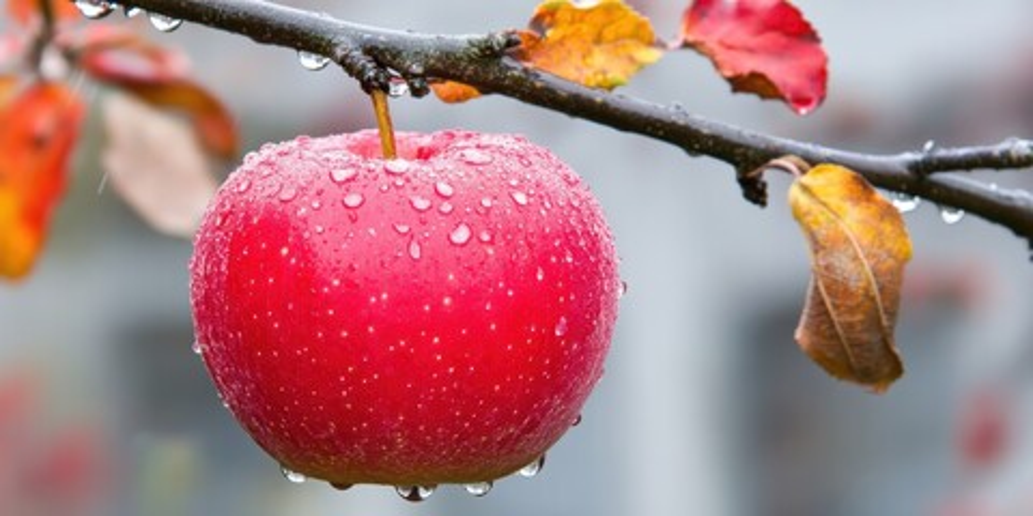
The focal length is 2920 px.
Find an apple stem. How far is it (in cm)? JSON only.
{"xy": [384, 123], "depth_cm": 50.3}
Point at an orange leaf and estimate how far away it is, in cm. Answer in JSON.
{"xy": [851, 276], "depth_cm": 51.2}
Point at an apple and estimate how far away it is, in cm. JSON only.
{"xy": [405, 304], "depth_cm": 49.4}
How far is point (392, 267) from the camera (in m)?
0.49
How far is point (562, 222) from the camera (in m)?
0.51
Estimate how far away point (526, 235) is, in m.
0.50
